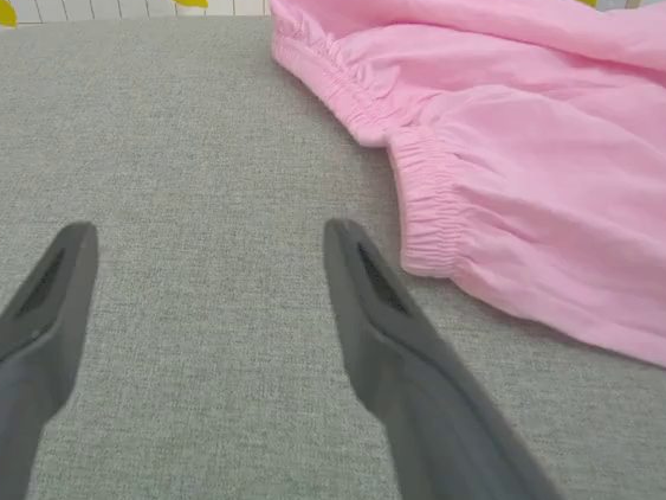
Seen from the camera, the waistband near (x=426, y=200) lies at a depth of 230 mm.
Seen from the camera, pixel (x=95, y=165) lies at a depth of 285 mm.
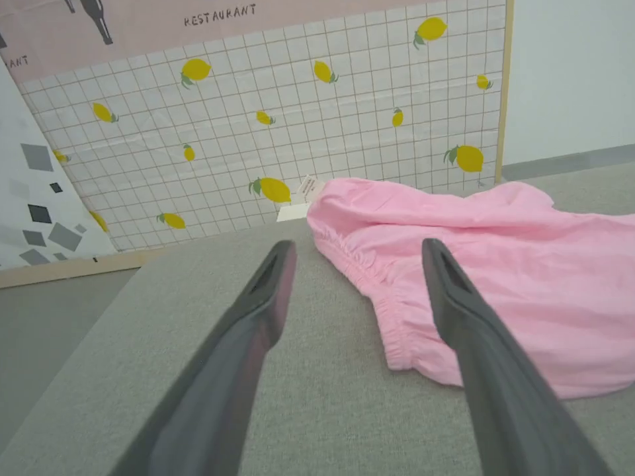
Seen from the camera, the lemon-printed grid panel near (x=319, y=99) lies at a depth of 846 mm.
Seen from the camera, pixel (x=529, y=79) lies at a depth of 954 mm.
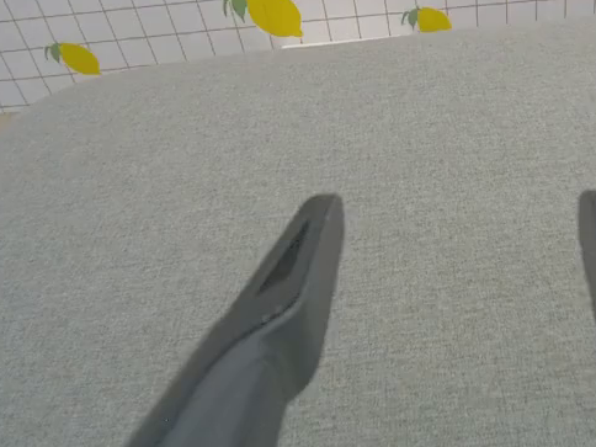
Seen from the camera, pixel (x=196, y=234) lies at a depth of 324 mm.
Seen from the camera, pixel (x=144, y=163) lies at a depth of 391 mm.
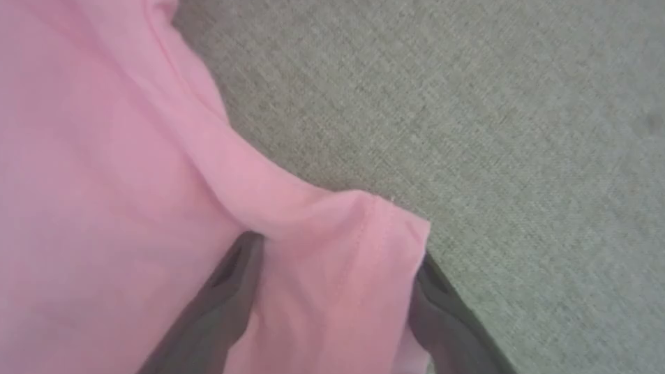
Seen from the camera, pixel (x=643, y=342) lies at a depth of 136 mm.
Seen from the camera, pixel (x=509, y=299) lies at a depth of 119 mm.
